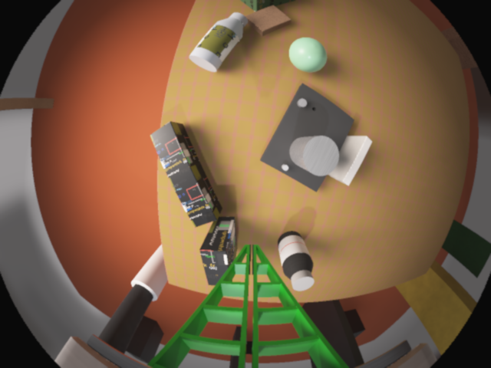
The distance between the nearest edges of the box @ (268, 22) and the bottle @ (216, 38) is 9mm.
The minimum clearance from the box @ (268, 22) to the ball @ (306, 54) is 51mm.
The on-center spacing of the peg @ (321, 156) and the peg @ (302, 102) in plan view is 71mm.
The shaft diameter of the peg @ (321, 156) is 43mm.
